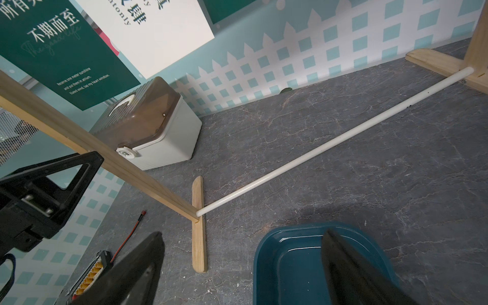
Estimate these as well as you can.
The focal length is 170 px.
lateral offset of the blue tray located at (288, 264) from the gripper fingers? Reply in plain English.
Looks like 74 millimeters right.

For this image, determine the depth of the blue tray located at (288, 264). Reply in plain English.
I'd estimate 282 millimeters.

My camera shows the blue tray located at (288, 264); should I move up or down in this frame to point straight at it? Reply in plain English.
Should be down.

